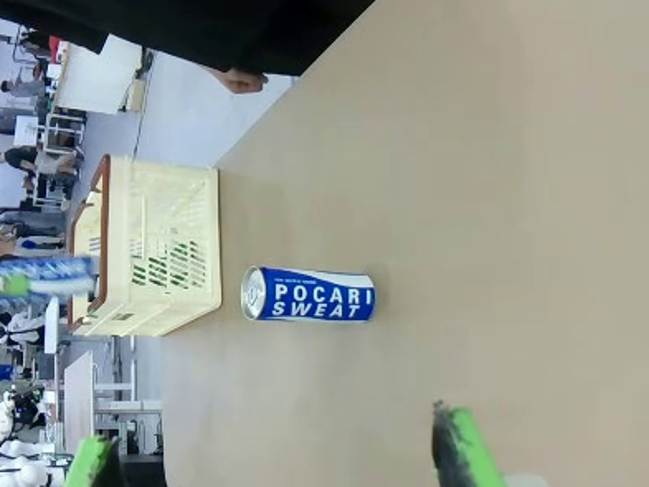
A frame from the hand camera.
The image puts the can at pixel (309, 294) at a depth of 58.3 centimetres.
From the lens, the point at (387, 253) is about 62.6 centimetres away.
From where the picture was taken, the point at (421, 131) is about 59.6 centimetres away.
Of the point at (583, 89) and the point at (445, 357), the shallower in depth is the point at (583, 89).
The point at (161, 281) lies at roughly 84.8 centimetres from the camera.
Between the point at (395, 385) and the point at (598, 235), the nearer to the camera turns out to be the point at (598, 235).
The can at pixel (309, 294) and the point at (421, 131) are 19.8 centimetres apart.
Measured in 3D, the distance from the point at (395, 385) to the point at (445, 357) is 7.1 centimetres.
